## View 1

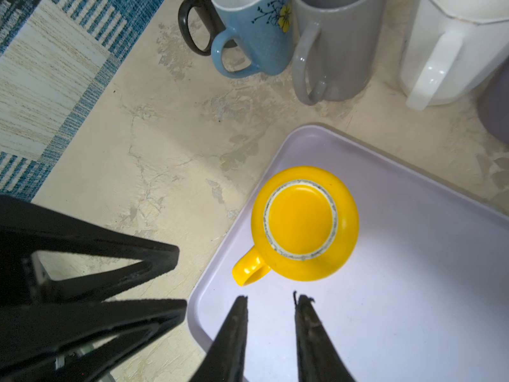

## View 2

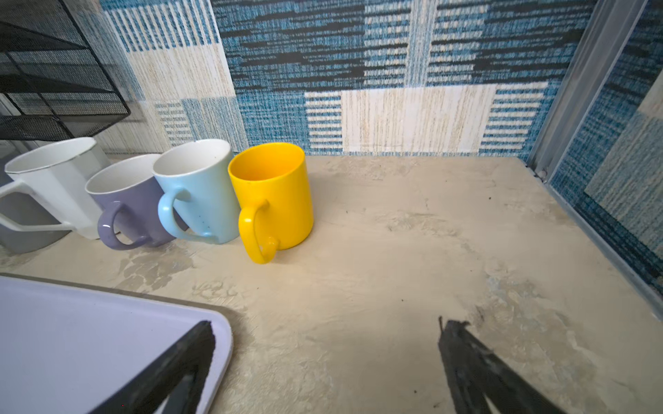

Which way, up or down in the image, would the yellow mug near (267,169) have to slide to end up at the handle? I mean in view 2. Down.
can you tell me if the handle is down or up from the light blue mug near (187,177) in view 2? Down.
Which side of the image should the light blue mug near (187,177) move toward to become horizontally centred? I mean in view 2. Right.
